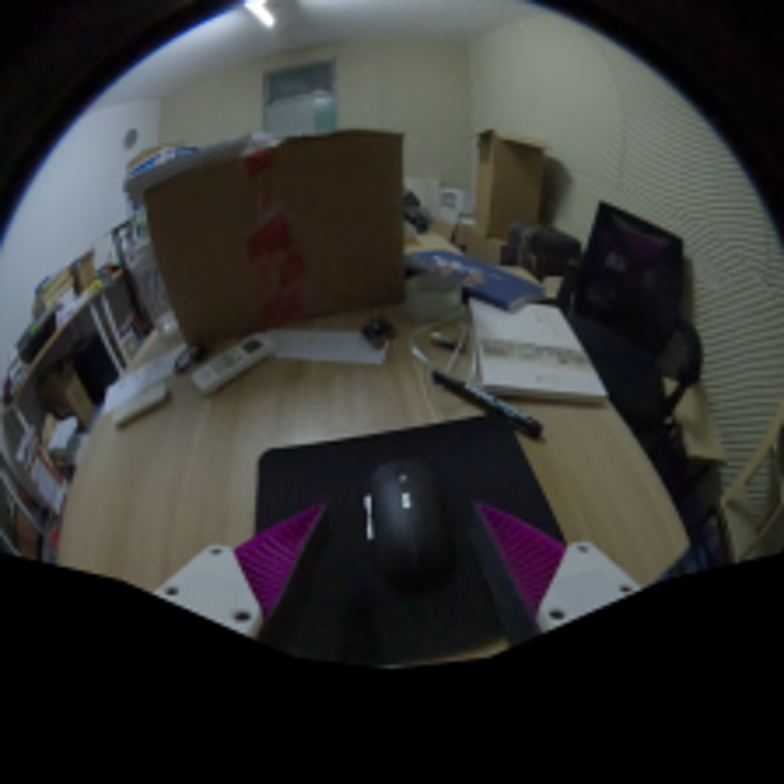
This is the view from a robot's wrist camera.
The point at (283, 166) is 10.3 inches above the table.
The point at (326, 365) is 0.0 inches above the table.
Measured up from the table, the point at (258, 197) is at 8.8 inches.
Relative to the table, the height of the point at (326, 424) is 0.0 inches.
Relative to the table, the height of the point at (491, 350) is 0.7 inches.
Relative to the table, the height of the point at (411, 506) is 1.8 inches.
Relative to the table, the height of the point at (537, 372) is 0.7 inches.
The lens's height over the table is 9.5 inches.
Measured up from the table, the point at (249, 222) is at 7.4 inches.
